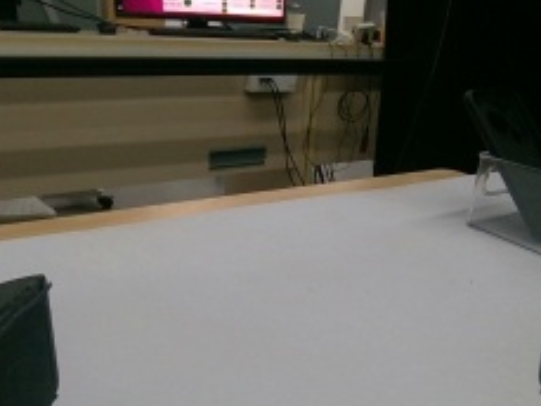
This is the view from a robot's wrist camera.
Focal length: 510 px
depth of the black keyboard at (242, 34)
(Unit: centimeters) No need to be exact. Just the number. 178
